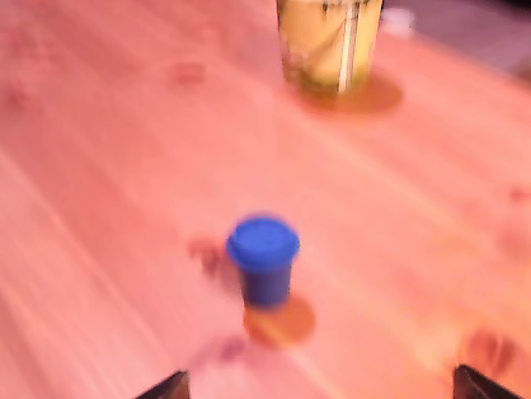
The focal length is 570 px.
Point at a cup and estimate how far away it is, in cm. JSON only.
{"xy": [329, 19], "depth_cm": 41.0}
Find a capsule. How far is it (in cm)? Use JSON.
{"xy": [264, 257], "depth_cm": 27.1}
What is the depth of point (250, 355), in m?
0.280
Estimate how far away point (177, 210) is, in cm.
35.7
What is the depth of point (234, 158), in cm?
39.7
